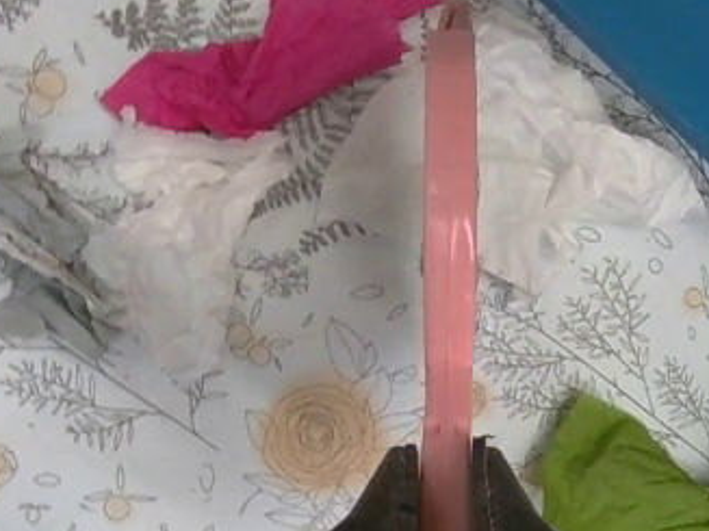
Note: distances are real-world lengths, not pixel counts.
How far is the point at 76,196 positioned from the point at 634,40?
0.209 metres

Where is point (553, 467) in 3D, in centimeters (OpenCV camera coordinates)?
(7.8, 7.8, 32.1)

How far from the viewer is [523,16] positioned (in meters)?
0.324

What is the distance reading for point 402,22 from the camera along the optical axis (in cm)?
31.5

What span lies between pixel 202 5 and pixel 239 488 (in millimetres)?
173

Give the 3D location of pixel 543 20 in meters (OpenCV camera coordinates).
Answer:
(0.072, -0.092, 0.325)

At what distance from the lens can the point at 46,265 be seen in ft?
1.011

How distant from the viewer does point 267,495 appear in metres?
0.321

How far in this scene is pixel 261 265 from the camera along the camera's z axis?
1.040 ft

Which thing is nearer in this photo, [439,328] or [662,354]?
[439,328]

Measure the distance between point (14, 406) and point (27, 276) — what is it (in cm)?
4.6

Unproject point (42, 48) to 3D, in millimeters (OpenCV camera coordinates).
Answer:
(-102, -71, 305)

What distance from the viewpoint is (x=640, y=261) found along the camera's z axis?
1.099 ft

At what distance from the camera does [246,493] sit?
1.049ft

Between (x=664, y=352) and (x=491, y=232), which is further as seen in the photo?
(x=664, y=352)

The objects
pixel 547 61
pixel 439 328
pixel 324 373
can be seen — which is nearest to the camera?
pixel 439 328

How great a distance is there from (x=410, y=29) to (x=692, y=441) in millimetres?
201

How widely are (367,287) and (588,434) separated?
0.346 feet

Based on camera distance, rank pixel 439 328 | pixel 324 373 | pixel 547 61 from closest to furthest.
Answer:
pixel 439 328 < pixel 547 61 < pixel 324 373

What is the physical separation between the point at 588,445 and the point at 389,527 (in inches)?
9.71

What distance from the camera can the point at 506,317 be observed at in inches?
12.96

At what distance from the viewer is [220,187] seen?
0.314m
